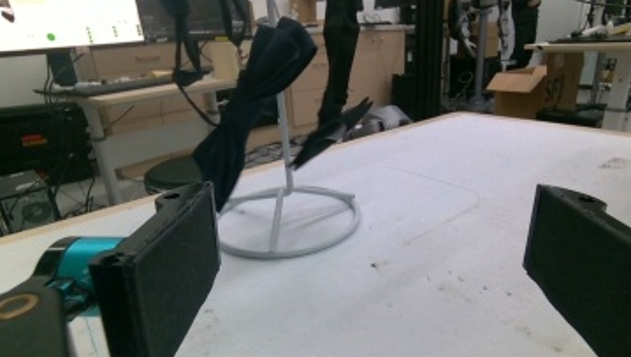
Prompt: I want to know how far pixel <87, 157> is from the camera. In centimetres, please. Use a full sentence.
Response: The camera's distance to pixel <87, 157> comes out to 244.2 cm.

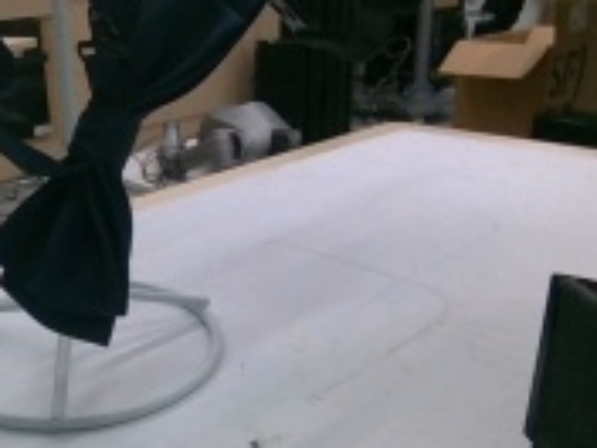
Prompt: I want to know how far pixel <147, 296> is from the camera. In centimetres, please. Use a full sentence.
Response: The camera's distance to pixel <147, 296> comes out to 38.2 cm.

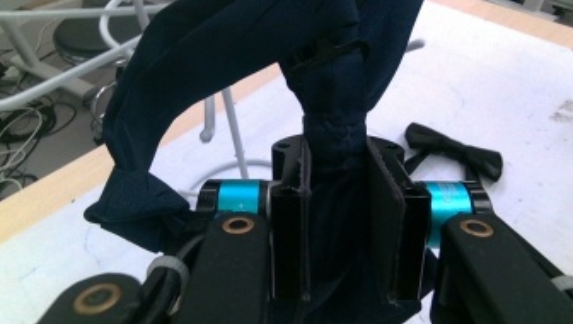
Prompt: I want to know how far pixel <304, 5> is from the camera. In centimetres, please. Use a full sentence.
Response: The camera's distance to pixel <304, 5> comes out to 8.5 cm.

